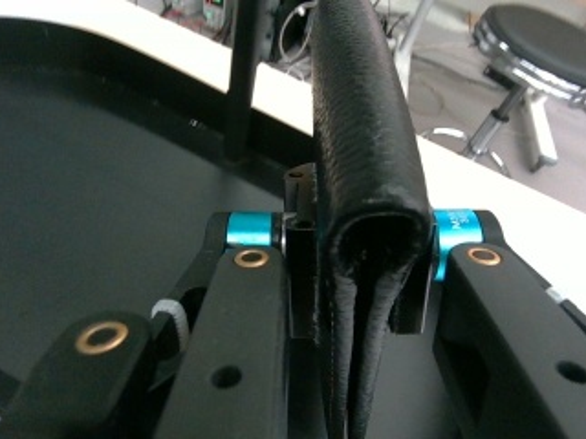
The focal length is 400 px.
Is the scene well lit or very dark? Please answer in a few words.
Well lit
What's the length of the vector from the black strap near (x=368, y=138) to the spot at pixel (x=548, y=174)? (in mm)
1571 millimeters
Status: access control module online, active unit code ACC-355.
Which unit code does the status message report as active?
The active unit code is ACC-355.
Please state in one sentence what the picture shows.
A robotic gripper with blue cylindrical parts holds a folded black leather-like item over a dark surface with a raised rim, with a round stool in the background.
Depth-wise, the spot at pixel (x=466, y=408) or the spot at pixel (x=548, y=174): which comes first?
The spot at pixel (x=466, y=408)
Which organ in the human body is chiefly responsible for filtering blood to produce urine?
The kidney filters blood to produce urine.
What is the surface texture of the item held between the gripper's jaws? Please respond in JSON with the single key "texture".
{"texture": "grained, leather-like"}
